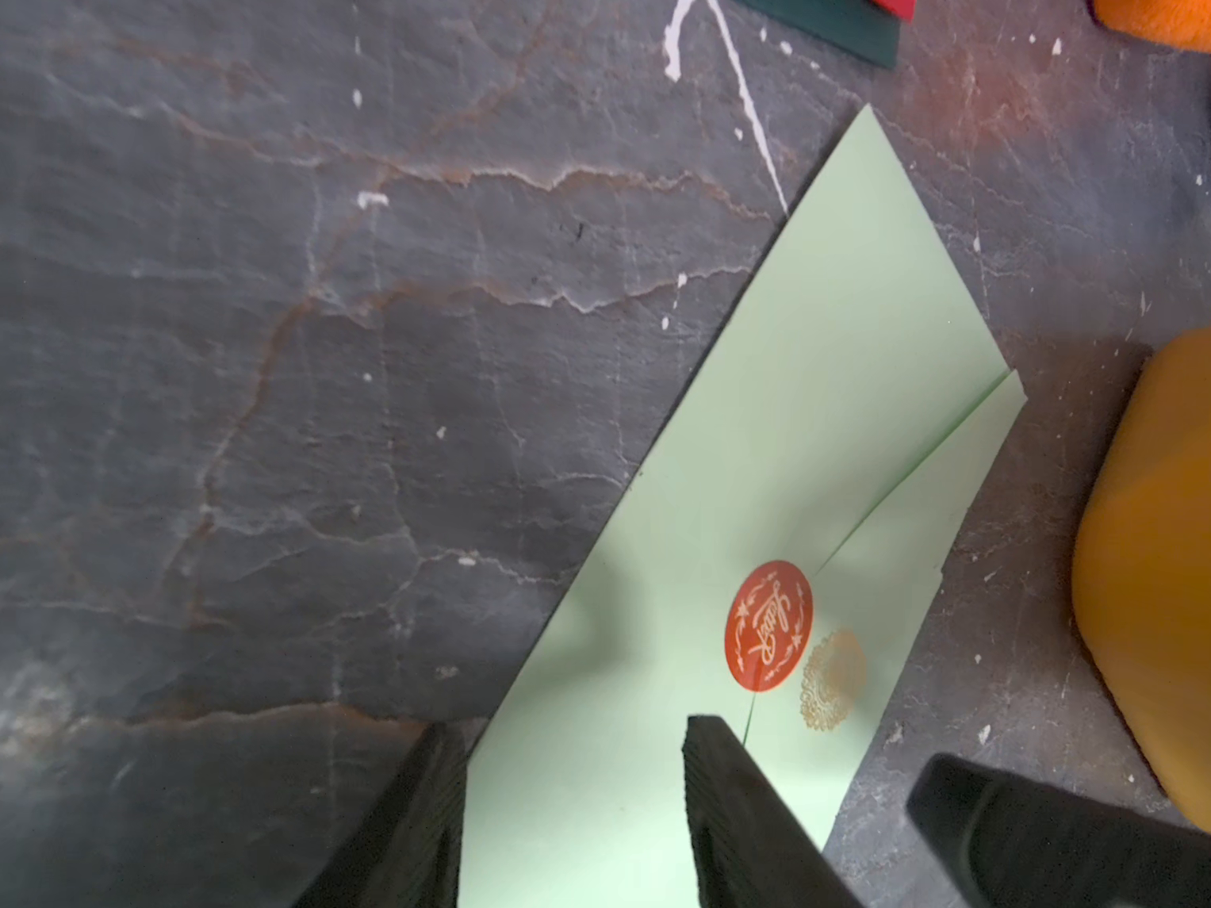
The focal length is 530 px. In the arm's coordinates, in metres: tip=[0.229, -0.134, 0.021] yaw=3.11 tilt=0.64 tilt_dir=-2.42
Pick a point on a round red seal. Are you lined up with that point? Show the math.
Round red seal: pixel (767, 627)
Going straight down, the gripper lands at: (544, 724)
Gap right in the picture: about 0.060 m
Gap up in the picture: about 0.008 m
Picture right, in the arm's axes = (cos(yaw), sin(yaw)) = (cos(3.11), sin(3.11)) = (-1.000, 0.032)
Picture up, in the arm's axes = (-sin(yaw), cos(yaw)) = (-0.032, -1.000)
Move = gap right * picture right + gap up * picture up = 0.060 * (-1.000, 0.032) + 0.008 * (-0.032, -1.000) = (-0.060, -0.006) m
Goal = tip + move = (0.229, -0.134) + (-0.060, -0.006) = (0.169, -0.140) m
Distance to move = sqrt((-0.060)^2 + (-0.006)^2) = 0.060 m
Lined up (within 0.02 m)? 0.060 >= 0.02, so no
